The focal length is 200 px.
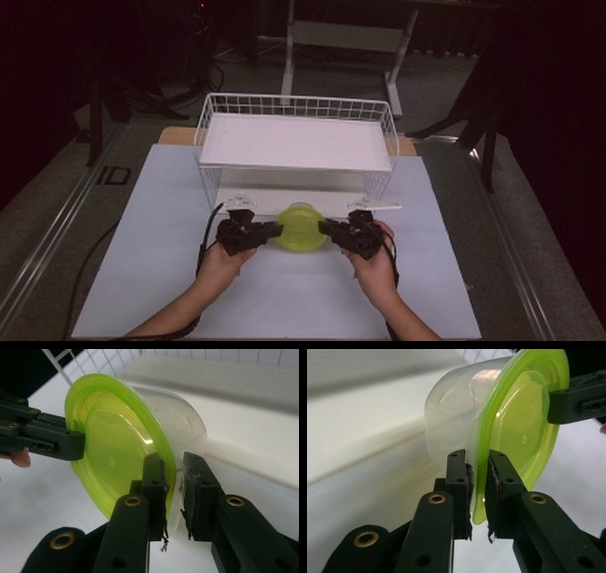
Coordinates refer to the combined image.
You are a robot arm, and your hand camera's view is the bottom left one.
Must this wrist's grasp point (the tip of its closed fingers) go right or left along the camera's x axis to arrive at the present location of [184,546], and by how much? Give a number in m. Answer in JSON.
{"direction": "right", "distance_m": 0.022}

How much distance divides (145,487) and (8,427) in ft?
0.437

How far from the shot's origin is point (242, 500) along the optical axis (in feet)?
0.231

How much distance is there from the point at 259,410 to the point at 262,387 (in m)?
0.039

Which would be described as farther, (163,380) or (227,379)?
(163,380)

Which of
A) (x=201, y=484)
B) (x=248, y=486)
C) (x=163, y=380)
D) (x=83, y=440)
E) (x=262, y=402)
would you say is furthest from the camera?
(x=163, y=380)

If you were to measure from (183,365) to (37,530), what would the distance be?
0.312m

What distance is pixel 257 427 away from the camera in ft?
0.708

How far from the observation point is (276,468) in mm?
186

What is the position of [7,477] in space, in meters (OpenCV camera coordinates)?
(-0.228, 0.026, 0.326)

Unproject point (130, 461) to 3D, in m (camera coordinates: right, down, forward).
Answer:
(-0.013, 0.000, 0.134)

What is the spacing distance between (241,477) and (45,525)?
234 mm

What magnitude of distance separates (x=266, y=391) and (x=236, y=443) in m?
0.084

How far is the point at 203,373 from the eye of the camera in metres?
0.294

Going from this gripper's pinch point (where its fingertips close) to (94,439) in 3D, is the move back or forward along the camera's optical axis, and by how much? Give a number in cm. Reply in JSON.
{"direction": "forward", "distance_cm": 4.4}

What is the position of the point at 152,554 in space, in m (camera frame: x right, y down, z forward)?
(0.003, 0.088, 0.191)

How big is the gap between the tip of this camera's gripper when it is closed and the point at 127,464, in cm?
3.6

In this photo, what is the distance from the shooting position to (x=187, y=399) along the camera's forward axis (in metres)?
0.275

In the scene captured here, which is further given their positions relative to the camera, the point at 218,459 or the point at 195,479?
the point at 218,459

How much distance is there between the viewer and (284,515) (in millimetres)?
175

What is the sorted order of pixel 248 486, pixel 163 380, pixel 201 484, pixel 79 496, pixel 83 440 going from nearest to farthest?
pixel 201 484, pixel 83 440, pixel 248 486, pixel 79 496, pixel 163 380

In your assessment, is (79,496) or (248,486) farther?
(79,496)

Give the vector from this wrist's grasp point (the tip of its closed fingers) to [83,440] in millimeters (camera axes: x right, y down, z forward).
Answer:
(-61, -22, 46)

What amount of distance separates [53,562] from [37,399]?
48.0 cm

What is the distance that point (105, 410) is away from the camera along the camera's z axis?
13.2 cm

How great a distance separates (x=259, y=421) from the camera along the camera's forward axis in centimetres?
21.9

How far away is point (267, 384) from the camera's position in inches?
9.62
